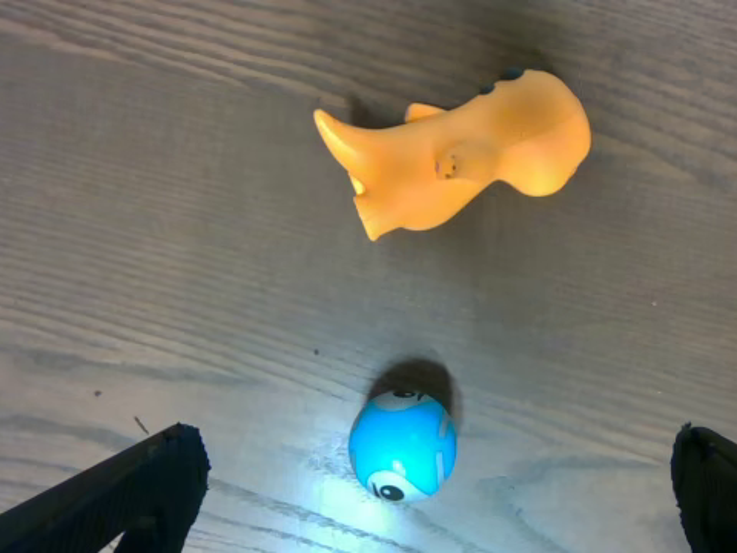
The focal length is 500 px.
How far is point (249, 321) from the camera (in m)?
0.310
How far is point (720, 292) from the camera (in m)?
0.316
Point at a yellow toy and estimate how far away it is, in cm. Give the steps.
Location: (513, 139)
Edge pixels: (348, 174), (588, 123)
Apparent span = √((588 − 348)² + (174 − 123)²) = 245 px
Real span ≈ 13.2 cm
Distance from the camera = focal length × real span / apparent span = 500 × 13.2 / 245 = 26.9 cm
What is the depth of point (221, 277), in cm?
31.1
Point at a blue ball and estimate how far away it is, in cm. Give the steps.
Location: (404, 435)
Edge pixels: (402, 390), (402, 501)
Apparent span = 501 − 390 = 111 px
Real span ≈ 5.5 cm
Distance from the camera = focal length × real span / apparent span = 500 × 5.5 / 111 = 24.8 cm
